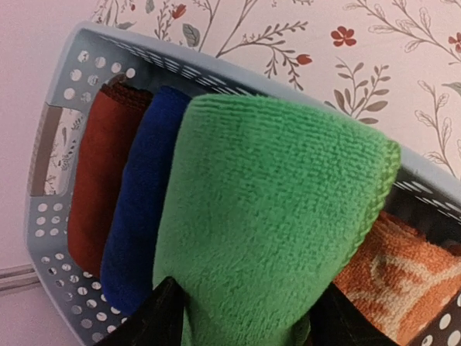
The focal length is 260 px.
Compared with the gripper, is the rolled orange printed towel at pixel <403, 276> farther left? No.
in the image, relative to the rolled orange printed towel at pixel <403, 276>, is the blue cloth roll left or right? Left.
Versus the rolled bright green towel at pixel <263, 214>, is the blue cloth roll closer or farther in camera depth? Farther.
